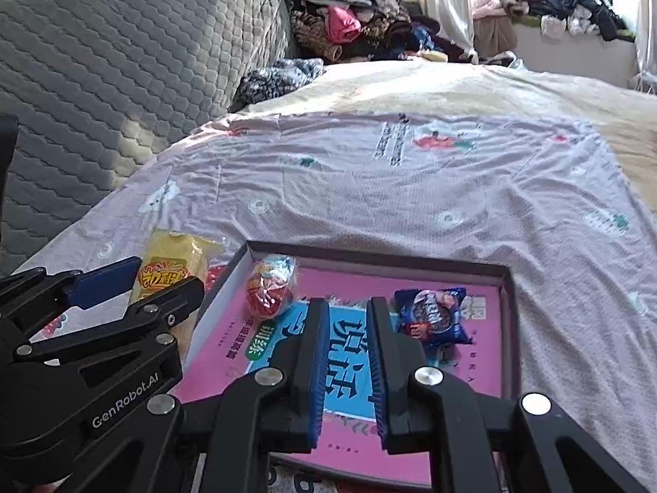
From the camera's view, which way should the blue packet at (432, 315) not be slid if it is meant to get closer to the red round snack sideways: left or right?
right
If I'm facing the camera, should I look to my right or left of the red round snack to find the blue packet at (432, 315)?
left
